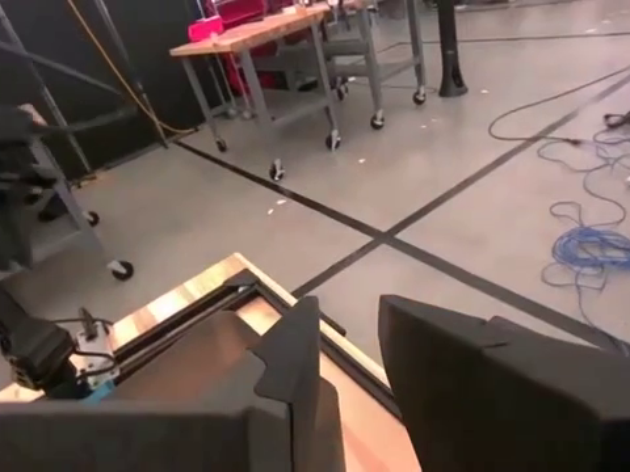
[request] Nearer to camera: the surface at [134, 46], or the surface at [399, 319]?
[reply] The surface at [399, 319]
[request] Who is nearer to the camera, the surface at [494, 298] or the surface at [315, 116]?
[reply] The surface at [494, 298]
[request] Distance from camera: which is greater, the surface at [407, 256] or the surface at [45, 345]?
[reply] The surface at [407, 256]
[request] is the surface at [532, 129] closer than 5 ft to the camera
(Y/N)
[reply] N
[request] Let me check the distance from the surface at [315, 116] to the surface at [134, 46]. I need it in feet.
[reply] 6.2 ft
